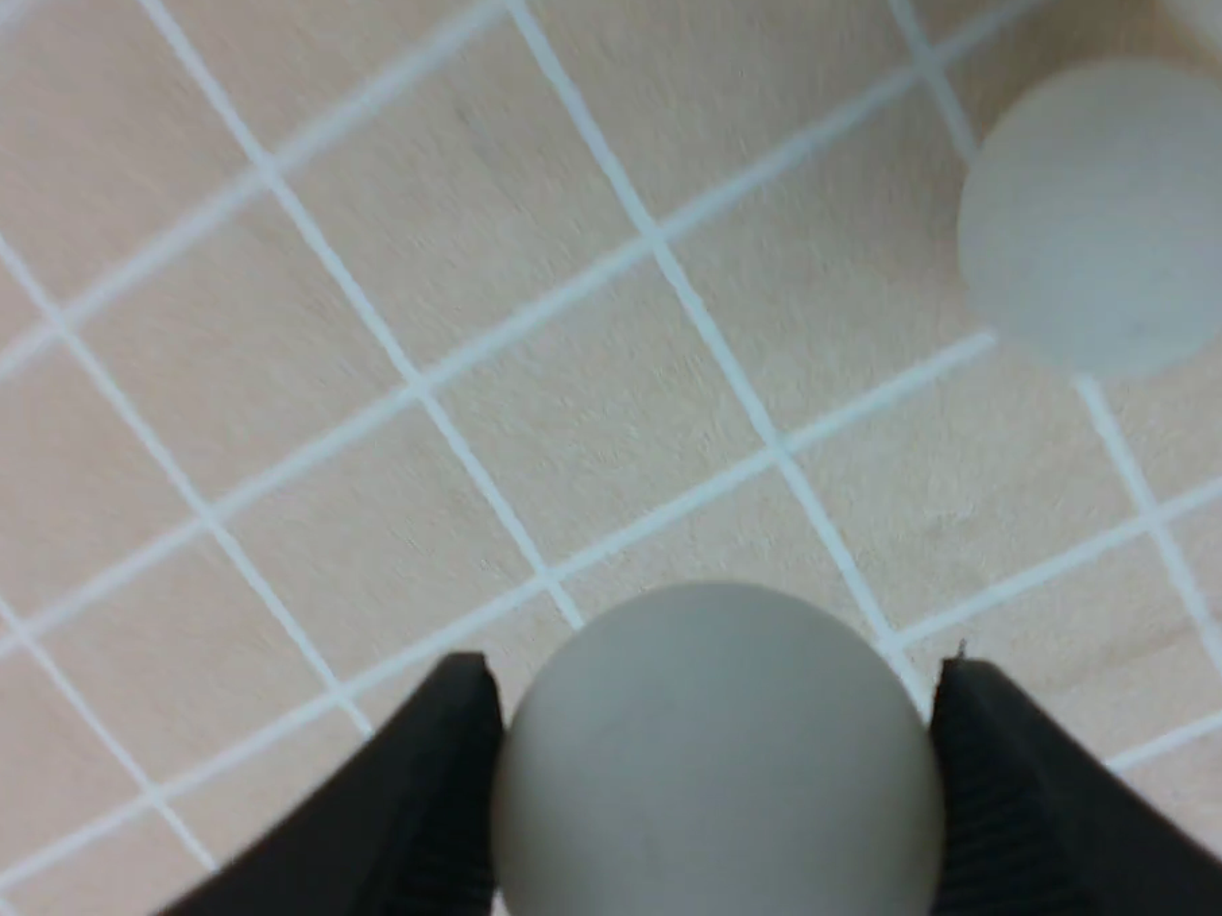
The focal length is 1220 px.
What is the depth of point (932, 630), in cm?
20.6
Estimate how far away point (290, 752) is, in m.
0.228
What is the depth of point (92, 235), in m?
0.194
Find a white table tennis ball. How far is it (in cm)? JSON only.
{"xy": [718, 785], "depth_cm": 9.4}
